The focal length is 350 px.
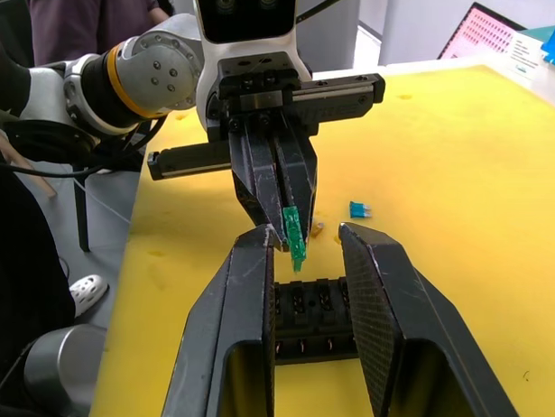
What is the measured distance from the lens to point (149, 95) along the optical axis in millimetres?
259

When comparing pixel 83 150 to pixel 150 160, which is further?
pixel 83 150

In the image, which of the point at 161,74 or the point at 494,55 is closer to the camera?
the point at 161,74

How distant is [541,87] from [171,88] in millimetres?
494

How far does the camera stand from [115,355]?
0.772ft

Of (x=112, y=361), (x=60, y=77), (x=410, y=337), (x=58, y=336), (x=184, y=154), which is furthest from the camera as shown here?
(x=58, y=336)

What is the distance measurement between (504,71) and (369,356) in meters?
0.616

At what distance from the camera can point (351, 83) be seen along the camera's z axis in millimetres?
159

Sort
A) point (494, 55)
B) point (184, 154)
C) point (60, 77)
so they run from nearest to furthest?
1. point (184, 154)
2. point (60, 77)
3. point (494, 55)

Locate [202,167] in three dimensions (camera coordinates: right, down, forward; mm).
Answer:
(-38, -21, 177)

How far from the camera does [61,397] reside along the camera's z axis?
1.146ft

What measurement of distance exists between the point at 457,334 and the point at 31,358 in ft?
1.423

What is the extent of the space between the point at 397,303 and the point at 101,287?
1.281 m

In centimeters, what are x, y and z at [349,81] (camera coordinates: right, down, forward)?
(3.3, -5.8, 16.1)

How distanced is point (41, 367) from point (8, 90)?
0.267 meters

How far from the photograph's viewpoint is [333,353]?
0.715 ft

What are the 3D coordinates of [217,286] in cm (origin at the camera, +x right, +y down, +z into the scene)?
(-1.2, 1.6, 7.2)

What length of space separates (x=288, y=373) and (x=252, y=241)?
168 mm

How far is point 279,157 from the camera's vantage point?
0.431ft

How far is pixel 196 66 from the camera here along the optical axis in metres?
0.241

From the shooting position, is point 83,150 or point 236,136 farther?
point 83,150

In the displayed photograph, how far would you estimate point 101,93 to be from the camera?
0.268m

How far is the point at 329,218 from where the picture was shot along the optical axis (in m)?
0.319
